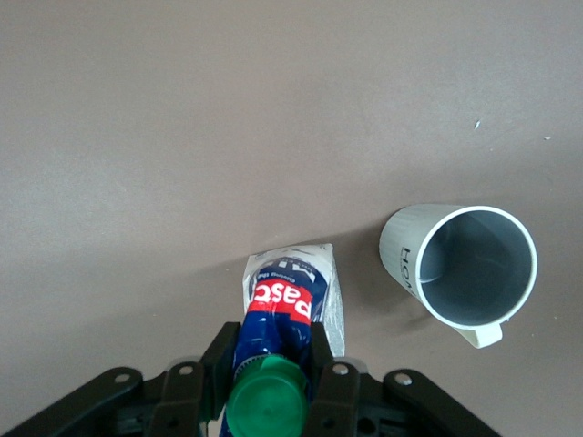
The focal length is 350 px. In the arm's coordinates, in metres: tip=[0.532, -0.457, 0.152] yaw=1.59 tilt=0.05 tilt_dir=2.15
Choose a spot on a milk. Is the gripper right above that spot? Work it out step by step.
Milk: at (290, 300)
Going straight down, the gripper lands at: (272, 355)
Error right in the picture: about 0.009 m
Error up in the picture: about 0.025 m
Picture right, in the arm's axes = (cos(yaw), sin(yaw)) = (cos(1.59), sin(1.59)) = (-0.019, 1.000)
Picture up, in the arm's axes = (-sin(yaw), cos(yaw)) = (-1.000, -0.019)
Move = error right * picture right + error up * picture up = 0.009 * (-0.019, 1.000) + 0.025 * (-1.000, -0.019) = (-0.025, 0.009) m
Goal = tip + move = (0.532, -0.457) + (-0.025, 0.009) = (0.507, -0.448) m
Distance to move = sqrt((-0.025)^2 + 0.009^2) = 0.027 m
Lined up (within 0.02 m)? 0.027 >= 0.02, so no
